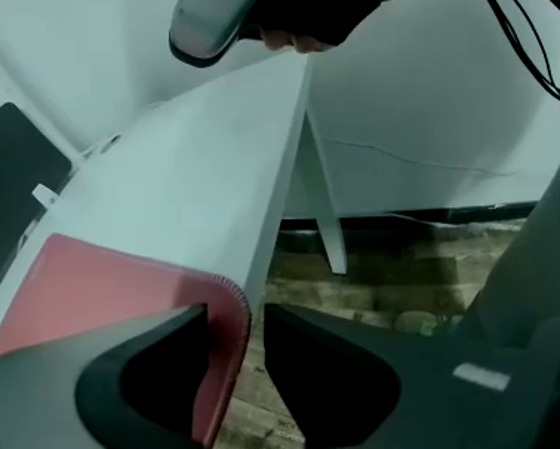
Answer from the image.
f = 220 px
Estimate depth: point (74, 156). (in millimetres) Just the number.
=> 416
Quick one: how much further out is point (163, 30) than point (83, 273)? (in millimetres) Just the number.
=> 157
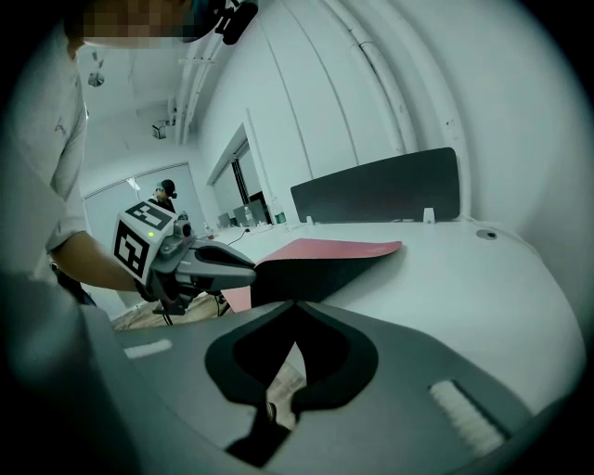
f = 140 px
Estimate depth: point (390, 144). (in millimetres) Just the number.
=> 422
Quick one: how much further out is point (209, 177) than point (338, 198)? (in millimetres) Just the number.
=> 1609
